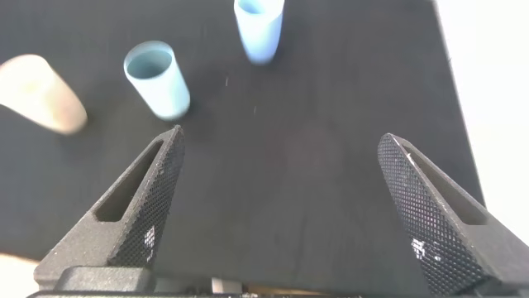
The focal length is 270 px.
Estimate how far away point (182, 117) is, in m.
0.455
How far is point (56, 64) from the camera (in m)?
0.508
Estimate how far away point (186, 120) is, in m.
0.453
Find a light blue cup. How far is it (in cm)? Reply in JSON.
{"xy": [256, 40], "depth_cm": 45.1}
